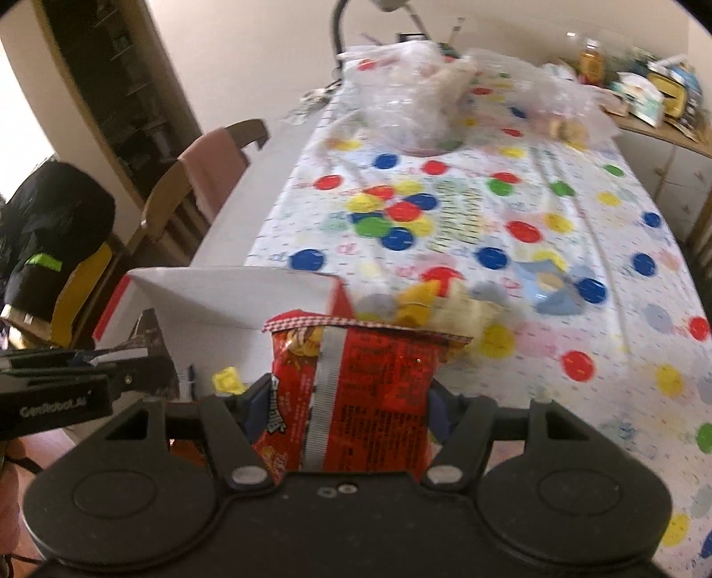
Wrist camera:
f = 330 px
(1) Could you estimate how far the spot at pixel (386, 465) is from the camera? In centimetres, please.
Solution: 11.4
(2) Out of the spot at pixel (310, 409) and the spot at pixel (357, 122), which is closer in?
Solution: spot at pixel (310, 409)
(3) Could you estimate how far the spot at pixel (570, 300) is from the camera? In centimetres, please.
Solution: 31.6
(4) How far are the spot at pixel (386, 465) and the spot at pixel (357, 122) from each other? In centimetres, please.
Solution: 69.1
